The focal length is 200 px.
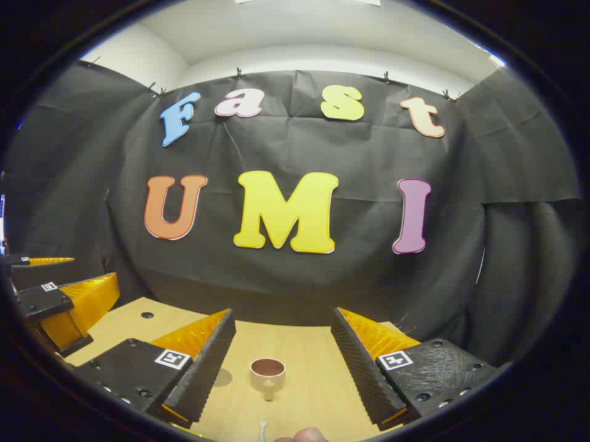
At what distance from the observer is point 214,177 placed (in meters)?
0.710

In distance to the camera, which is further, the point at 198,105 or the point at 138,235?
the point at 198,105

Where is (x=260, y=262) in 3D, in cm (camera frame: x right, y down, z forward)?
(-11.8, 16.4, 66.7)

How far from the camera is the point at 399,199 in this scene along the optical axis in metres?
0.666

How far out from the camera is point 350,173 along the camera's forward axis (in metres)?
0.704

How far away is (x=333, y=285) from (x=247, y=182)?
1.736 ft

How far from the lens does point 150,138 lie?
28.27 inches

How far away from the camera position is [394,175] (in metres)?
0.693

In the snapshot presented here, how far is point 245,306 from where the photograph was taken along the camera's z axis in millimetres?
652

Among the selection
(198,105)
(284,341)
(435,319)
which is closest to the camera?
(284,341)

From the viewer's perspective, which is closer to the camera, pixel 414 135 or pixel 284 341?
pixel 284 341

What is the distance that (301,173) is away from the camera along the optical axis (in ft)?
2.321

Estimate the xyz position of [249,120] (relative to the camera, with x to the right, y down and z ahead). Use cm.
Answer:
(-19.5, -50.4, 74.4)

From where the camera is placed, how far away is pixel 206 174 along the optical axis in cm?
70.9

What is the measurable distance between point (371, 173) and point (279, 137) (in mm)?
398

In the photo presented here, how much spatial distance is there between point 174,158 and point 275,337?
0.910m

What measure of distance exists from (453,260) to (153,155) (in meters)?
1.470

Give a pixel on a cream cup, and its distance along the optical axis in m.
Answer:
(267, 374), 0.320 m

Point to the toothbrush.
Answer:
[262,426]
